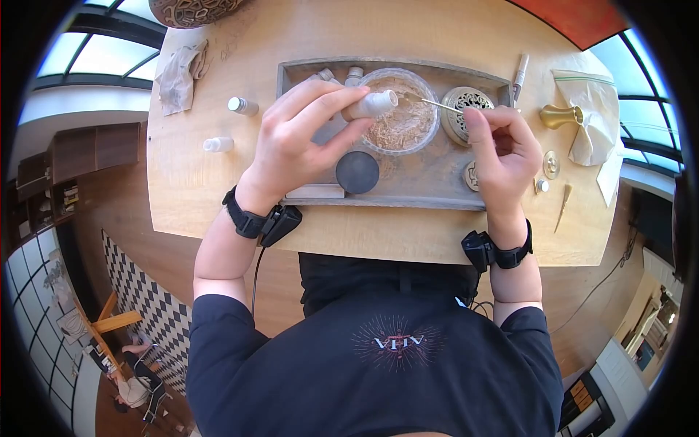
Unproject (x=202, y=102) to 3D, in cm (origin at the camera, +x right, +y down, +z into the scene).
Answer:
(-23.8, -20.2, 26.6)

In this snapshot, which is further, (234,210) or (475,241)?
(475,241)

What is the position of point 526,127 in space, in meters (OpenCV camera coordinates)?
(0.153, -0.084, 0.132)

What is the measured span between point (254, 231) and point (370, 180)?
0.487 ft

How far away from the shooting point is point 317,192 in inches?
10.69

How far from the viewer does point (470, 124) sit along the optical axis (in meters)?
0.156

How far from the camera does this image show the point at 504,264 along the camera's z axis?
246 mm

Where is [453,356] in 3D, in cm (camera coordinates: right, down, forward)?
(12.7, 15.7, 21.4)

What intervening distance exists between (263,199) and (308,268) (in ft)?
0.985

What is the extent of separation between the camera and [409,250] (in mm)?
322

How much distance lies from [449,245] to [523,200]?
152 millimetres

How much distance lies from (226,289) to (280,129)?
0.827ft

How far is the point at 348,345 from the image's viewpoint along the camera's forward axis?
0.872 ft

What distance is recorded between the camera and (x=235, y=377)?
0.172 meters

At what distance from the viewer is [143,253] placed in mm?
1296

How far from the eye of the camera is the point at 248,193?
8.90 inches

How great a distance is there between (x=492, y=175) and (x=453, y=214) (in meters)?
0.134

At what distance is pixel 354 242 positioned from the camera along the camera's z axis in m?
0.324

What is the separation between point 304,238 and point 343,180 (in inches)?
4.88
